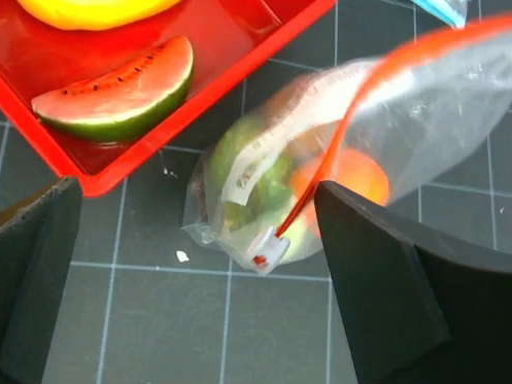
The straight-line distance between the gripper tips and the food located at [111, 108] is 19.4 centimetres.
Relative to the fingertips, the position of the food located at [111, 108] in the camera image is higher.
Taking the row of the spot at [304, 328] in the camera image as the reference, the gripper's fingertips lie above it.
